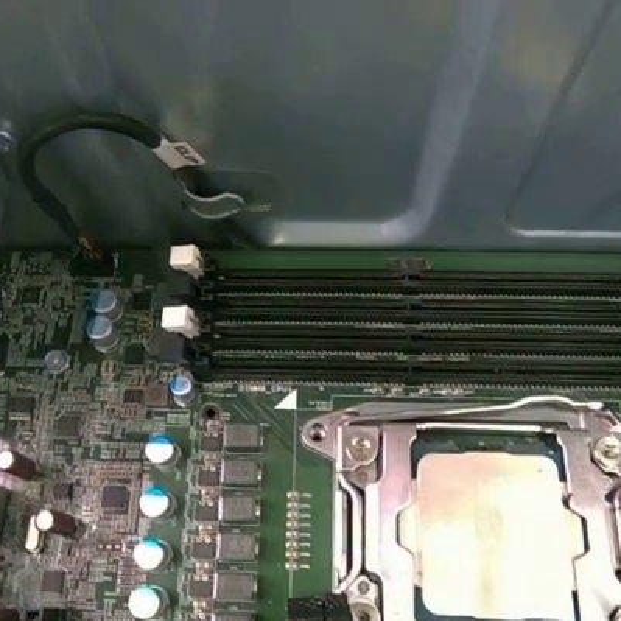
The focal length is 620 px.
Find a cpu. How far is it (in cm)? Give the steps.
Position in the image: (497, 529)
Edge pixels: (488, 619), (494, 451)
Apparent span = sqrt((494 - 488)**2 + (619 - 451)**2) = 168 px
Actual span ~ 4.4 cm
Distance = focal length * actual span / apparent span = 620 * 4.4 / 168 = 16.2 cm
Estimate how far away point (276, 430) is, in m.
0.183
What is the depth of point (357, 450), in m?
0.174
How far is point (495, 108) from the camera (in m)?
0.147
